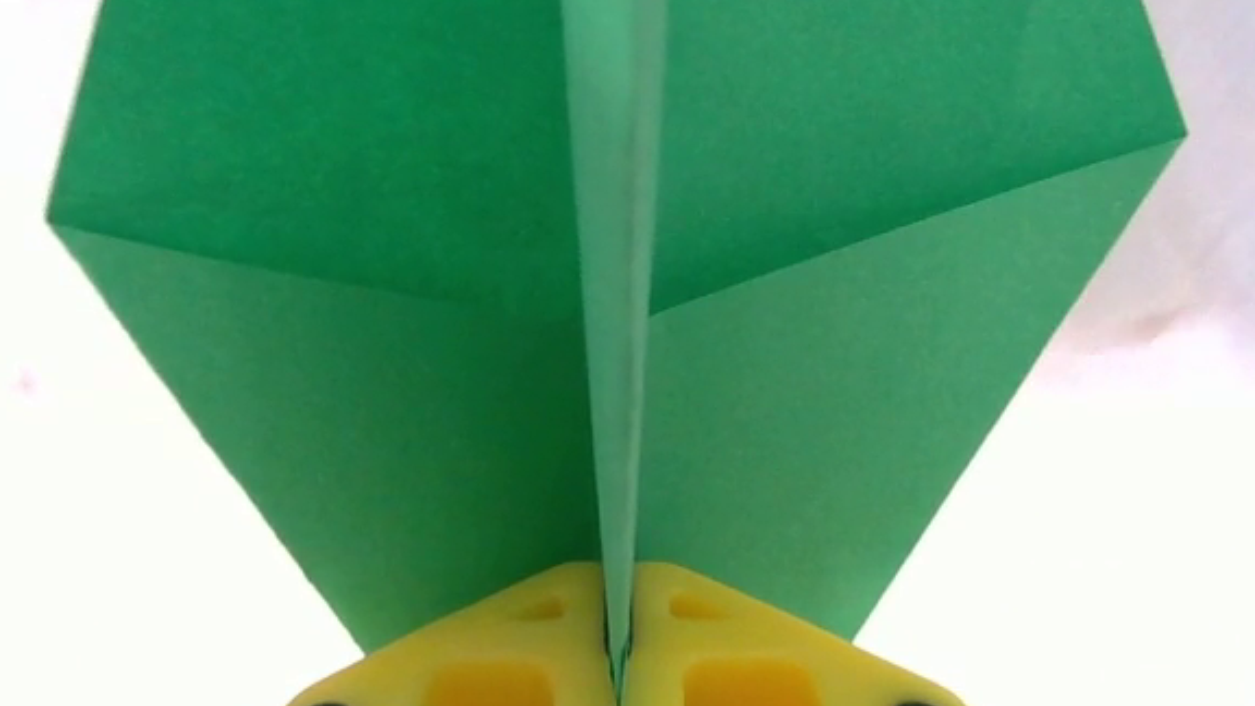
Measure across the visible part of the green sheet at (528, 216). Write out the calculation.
Real size: about 11.0 cm
Opposite edges: (51, 216), (1127, 216)
Apparent size = 1127 - 51 = 1076 px
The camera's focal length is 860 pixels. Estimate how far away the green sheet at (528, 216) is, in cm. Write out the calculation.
Depth = focal length * real size / apparent size = 860 * 11.0 / 1076 = 8.8 cm
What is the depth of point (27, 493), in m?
0.15
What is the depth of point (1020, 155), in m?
0.09
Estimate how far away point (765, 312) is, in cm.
8.8
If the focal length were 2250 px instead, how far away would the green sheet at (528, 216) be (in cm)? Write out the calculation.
Depth = focal length * real size / apparent size = 2250 * 11.0 / 1076 = 23.0 cm
